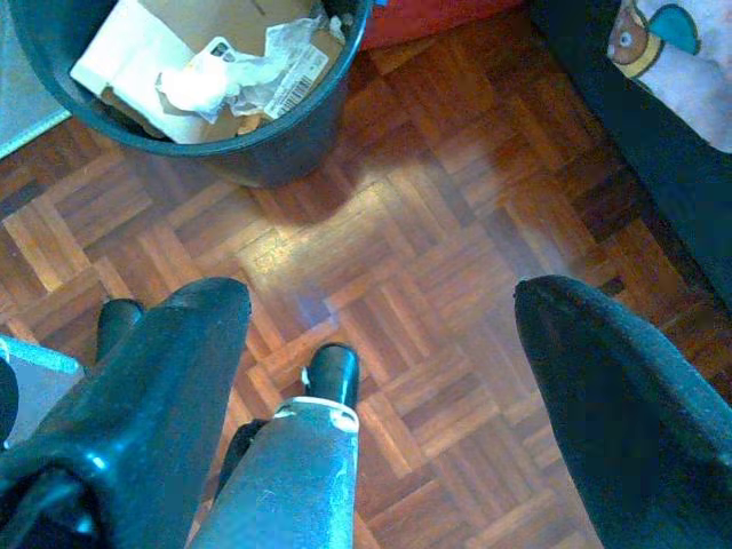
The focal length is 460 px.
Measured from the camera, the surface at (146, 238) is 649 mm away.
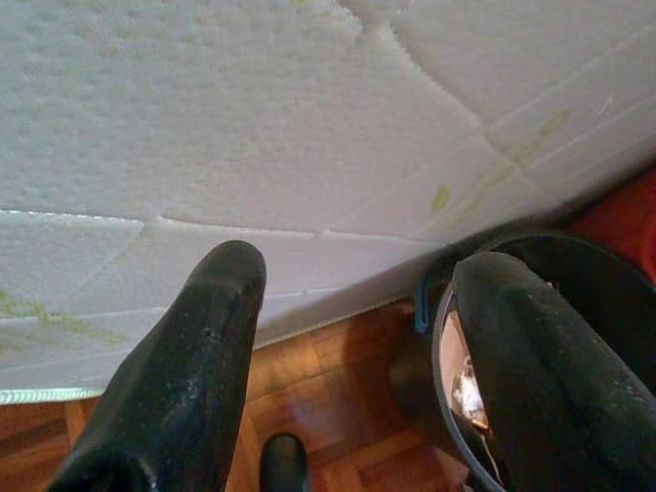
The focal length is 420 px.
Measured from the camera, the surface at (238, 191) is 183 mm away.
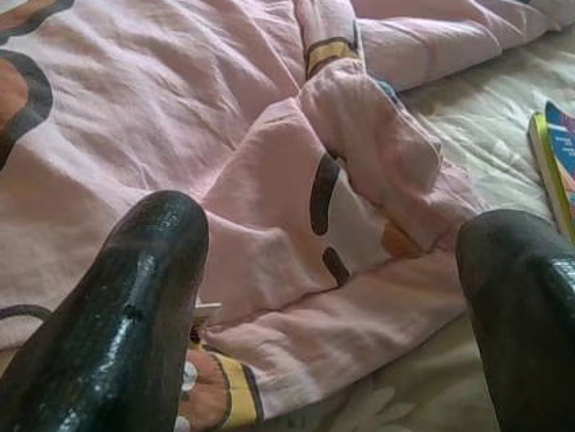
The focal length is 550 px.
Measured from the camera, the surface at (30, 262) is 200 mm away.
